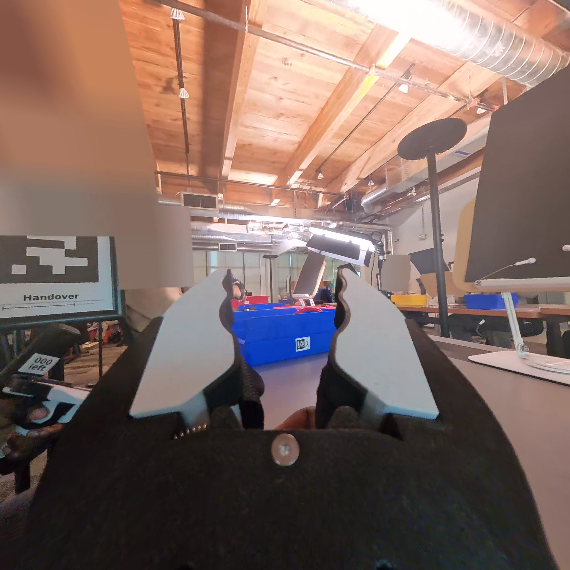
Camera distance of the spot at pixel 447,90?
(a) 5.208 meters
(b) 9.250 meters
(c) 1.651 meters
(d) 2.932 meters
d
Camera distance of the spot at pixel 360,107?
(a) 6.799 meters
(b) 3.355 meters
b
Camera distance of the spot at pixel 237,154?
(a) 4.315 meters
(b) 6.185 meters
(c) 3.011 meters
a
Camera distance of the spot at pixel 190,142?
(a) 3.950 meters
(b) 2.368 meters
a
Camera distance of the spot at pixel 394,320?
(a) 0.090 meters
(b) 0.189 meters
a
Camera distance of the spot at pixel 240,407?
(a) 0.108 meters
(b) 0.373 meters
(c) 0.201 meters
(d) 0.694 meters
a
